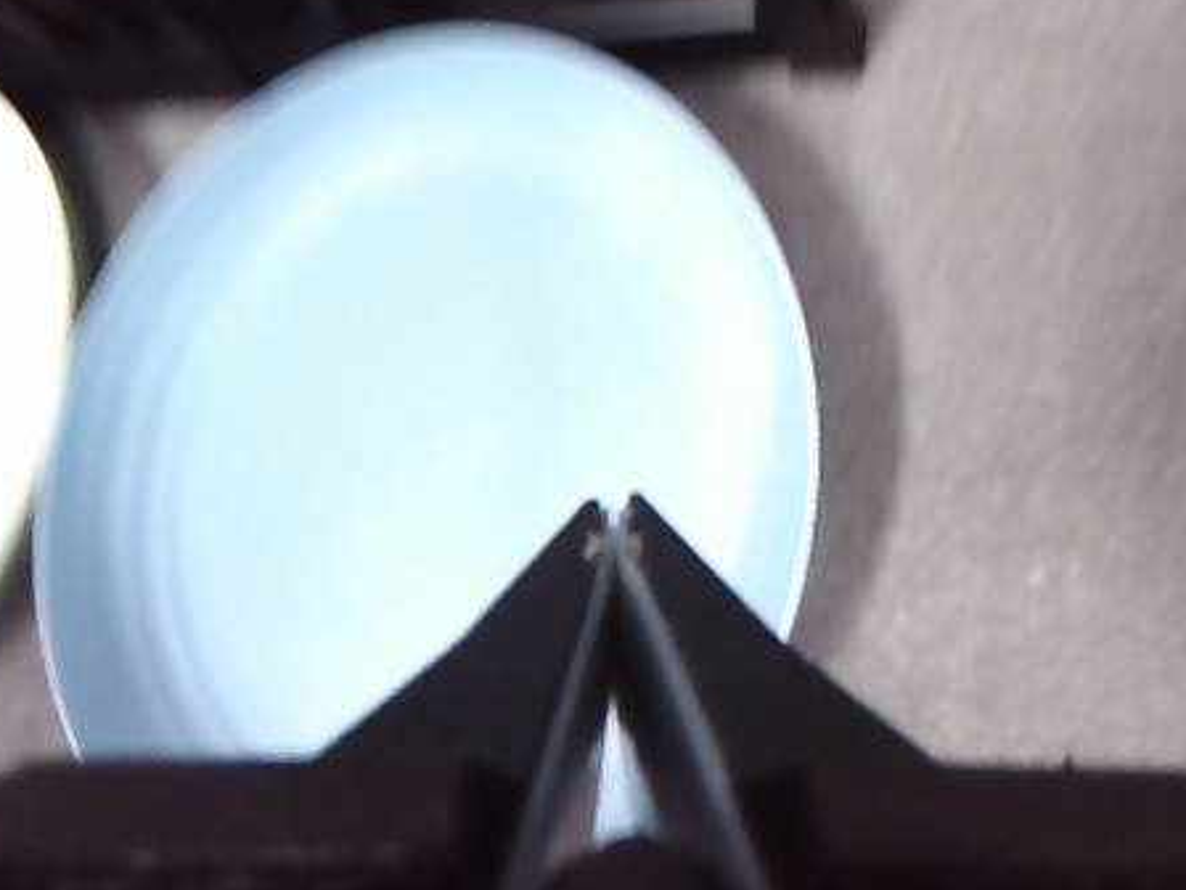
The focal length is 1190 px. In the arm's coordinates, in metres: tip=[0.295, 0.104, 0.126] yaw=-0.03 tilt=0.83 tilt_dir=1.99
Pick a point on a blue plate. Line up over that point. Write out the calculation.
Blue plate: pixel (424, 382)
Spot straight below the gripper: (865, 622)
Gap right in the picture ≈ -0.105 m
Gap up in the picture ≈ 0.061 m
Picture right, in the arm's axes = (cos(yaw), sin(yaw)) = (cos(-0.03), sin(-0.03)) = (1.000, -0.030)
Picture up, in the arm's axes = (-sin(yaw), cos(yaw)) = (0.030, 1.000)
Move = gap right × picture right + gap up × picture up = -0.105 × (1.000, -0.030) + 0.061 × (0.030, 1.000) = (-0.103, 0.064) m
New position = tip + move = (0.295, 0.104) + (-0.103, 0.064) = (0.192, 0.168) m
Distance to move = √((-0.103)² + 0.064²) = 0.121 m
Lined up before moving (within 0.02 m)? 0.121 ≥ 0.02, so no
